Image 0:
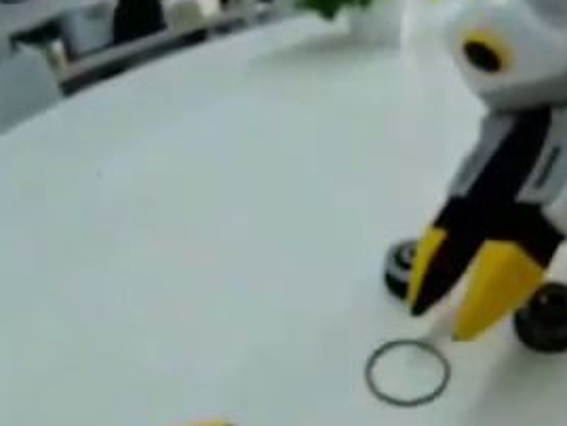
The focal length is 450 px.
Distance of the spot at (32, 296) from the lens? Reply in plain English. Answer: 13.9 inches, roughly.
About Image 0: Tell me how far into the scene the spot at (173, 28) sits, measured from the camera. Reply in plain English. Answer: About 89.1 inches from the camera.
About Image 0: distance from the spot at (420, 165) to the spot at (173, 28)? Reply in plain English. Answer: They're about 87.1 inches apart.
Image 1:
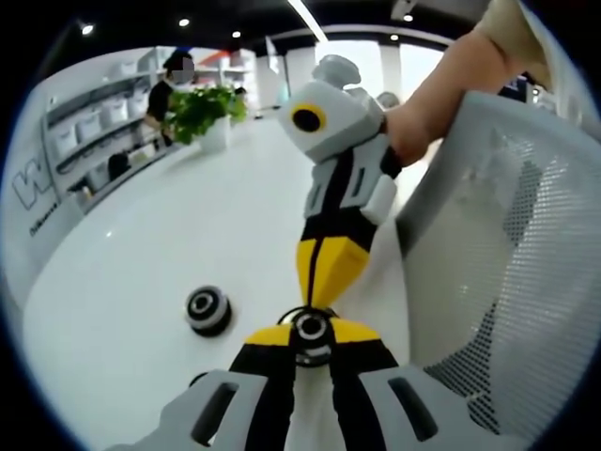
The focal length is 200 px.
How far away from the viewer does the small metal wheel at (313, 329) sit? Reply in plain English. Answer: That's 4.9 inches.
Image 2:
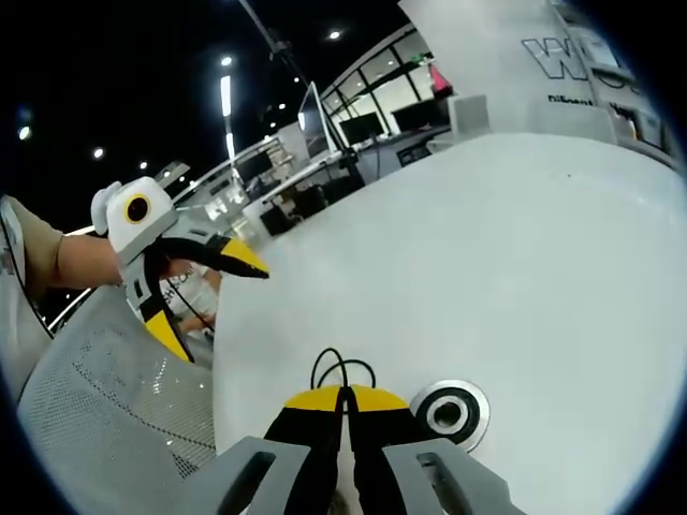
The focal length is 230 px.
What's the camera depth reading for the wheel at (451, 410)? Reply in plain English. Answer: About 3.3 inches from the camera.
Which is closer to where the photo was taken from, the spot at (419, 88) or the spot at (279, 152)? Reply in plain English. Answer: The spot at (419, 88) sits closer.
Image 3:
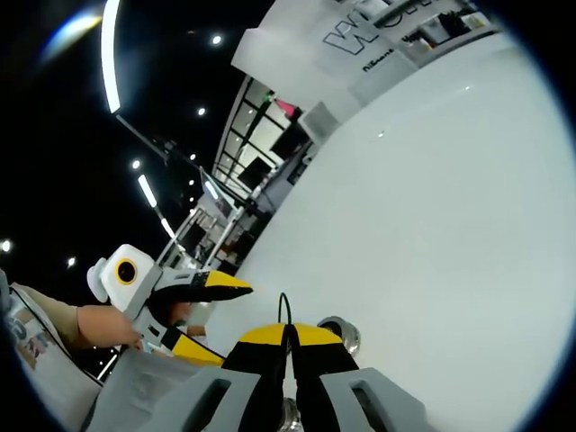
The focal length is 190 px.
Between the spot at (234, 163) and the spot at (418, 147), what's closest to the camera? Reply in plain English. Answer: The spot at (418, 147), by the look of it.
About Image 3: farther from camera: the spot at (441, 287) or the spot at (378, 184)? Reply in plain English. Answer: The spot at (378, 184), by depth.
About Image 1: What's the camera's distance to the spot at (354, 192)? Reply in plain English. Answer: Close to 5.2 inches.
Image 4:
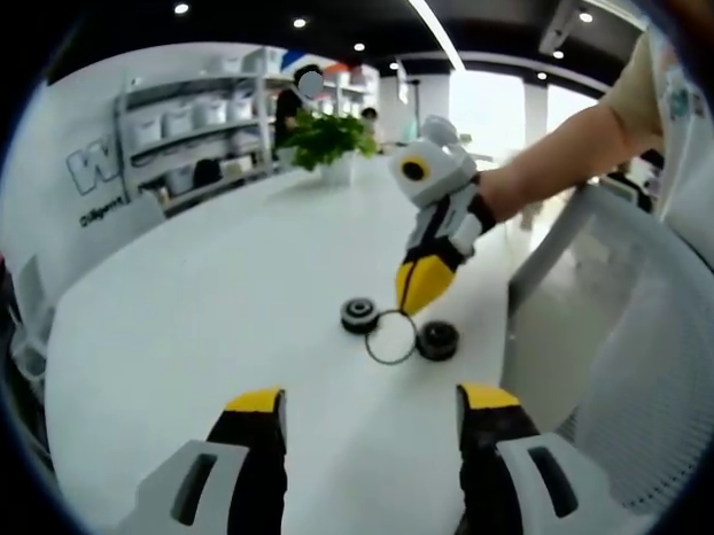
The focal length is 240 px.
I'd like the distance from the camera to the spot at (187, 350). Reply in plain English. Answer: Estimated at 9.5 inches.
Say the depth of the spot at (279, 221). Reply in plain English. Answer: Depth: 23.6 inches.
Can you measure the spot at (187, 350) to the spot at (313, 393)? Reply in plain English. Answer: roughly 7.1 inches
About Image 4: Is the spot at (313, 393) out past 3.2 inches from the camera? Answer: Yep.
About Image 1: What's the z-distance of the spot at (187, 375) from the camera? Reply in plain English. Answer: It's 4.2 inches away.
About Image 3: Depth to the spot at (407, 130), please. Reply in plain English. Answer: Close to 11.1 inches.
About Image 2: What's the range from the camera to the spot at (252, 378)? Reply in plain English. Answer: Estimated at 7.2 inches.
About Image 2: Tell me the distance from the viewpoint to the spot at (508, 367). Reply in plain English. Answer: 3.9 inches, roughly.
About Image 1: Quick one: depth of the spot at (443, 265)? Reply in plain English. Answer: 6.7 inches or so.
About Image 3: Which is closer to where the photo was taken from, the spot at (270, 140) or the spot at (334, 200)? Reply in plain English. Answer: That's the spot at (334, 200).
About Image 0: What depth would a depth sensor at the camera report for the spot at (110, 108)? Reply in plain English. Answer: It's roughly 32.9 inches from the lens.
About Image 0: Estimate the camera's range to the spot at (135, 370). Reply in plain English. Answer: It's 10.3 inches away.
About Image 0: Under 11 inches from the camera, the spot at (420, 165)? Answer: Nope.
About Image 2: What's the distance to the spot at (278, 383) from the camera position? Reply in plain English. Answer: Roughly 6.6 inches from the viewpoint.
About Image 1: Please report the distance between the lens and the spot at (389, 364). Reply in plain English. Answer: I'd say 2.4 inches.
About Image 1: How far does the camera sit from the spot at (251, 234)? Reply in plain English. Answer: 9.5 inches or so.
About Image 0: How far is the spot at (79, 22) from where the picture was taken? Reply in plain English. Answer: That's 78.5 inches.
